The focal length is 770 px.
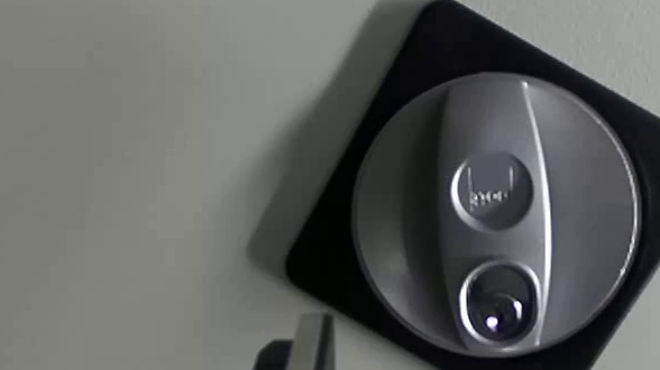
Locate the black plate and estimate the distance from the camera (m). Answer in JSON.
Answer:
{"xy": [456, 35], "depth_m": 0.221}

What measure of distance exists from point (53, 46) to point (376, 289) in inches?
4.79

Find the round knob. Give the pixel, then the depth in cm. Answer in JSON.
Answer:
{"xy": [496, 214], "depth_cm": 21.1}

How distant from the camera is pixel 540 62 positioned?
0.714 feet

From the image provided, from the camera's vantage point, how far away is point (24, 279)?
0.816ft

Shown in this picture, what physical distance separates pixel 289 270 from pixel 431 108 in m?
0.07

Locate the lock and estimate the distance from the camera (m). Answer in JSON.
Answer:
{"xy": [500, 307], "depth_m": 0.208}

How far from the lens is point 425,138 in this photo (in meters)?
0.22

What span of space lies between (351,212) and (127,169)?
71mm

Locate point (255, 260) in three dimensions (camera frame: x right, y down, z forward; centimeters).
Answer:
(-2.3, 2.4, 23.8)

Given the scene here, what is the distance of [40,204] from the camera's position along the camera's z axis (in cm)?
24.6

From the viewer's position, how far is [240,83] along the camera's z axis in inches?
9.24

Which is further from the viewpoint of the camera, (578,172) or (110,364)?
(110,364)

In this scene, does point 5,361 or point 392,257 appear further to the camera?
point 5,361

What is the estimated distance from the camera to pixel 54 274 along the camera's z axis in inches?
9.74

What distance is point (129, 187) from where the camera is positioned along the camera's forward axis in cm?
24.2

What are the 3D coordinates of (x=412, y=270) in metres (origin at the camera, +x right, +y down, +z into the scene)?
(0.025, 0.026, 0.227)

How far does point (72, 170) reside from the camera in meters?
0.24

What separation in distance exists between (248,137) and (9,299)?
9.4cm
